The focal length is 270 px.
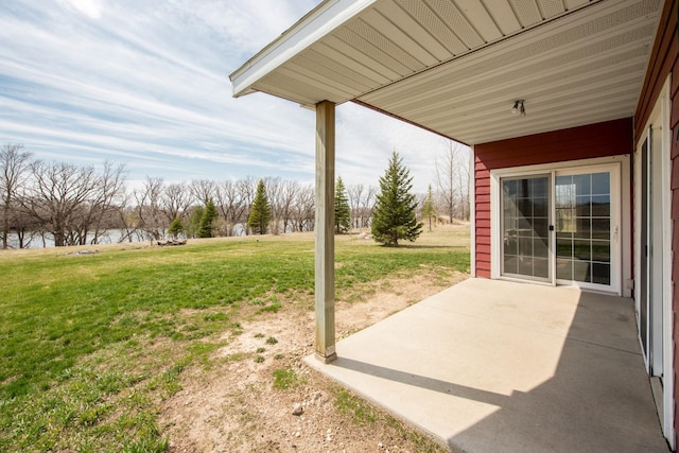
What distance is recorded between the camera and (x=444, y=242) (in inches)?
520

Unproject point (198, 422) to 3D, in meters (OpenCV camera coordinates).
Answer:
(-0.86, 1.20, 1.68)

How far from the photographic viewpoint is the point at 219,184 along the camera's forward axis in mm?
31266

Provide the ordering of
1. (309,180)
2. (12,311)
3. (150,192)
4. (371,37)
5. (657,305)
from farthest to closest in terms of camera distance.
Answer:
(309,180) > (150,192) > (12,311) > (657,305) > (371,37)

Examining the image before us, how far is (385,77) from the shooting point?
2.03 metres

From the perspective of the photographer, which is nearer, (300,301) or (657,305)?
(657,305)

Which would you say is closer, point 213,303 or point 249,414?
point 249,414

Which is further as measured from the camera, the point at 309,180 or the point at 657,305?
the point at 309,180

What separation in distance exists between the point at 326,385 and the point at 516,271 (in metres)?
4.29

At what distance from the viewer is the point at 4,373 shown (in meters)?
2.29

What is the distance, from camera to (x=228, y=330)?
10.0 ft

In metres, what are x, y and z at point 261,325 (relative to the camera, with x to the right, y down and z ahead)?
(-0.91, 1.16, 3.20)

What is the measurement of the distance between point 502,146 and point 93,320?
6.61 m

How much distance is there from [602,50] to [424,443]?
295 centimetres

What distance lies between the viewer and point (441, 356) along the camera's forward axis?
2350mm

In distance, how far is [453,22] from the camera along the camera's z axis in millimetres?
1471

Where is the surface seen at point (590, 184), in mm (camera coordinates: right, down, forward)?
(3787, -641, 4121)

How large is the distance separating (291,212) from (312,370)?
2973 cm

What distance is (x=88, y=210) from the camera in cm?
2220

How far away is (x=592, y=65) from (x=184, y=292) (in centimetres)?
574

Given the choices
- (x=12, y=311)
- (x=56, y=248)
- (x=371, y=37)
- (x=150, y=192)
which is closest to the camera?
(x=371, y=37)

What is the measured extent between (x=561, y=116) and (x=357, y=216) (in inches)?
1156

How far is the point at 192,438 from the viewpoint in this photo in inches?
60.8
